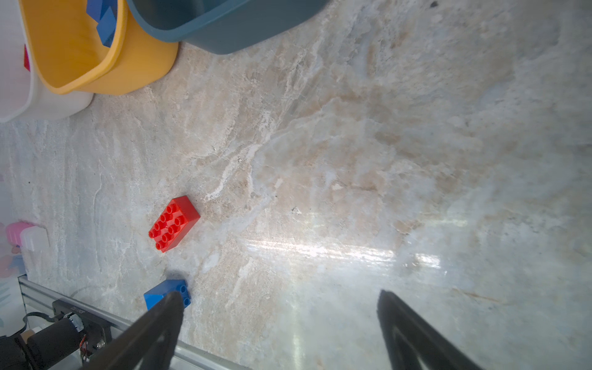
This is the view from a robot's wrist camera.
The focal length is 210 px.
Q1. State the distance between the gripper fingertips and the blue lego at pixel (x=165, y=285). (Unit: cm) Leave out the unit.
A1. 23.5

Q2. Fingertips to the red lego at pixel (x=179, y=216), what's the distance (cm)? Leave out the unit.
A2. 17.5

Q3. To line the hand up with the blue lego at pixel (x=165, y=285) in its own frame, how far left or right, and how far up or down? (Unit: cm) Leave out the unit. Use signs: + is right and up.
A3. [-14.4, -13.9]

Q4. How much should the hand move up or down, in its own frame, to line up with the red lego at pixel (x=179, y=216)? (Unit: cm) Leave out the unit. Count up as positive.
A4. -4.5

